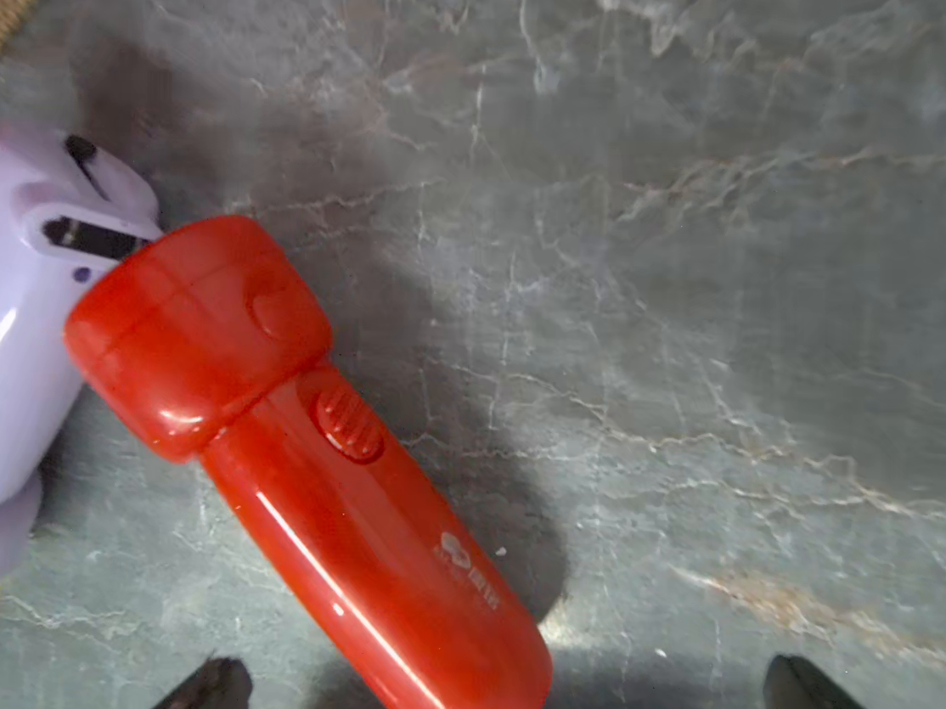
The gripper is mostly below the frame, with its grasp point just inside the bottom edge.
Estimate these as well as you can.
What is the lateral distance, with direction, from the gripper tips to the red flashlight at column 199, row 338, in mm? Left 59 millimetres
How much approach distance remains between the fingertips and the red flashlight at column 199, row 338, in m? 0.03 metres
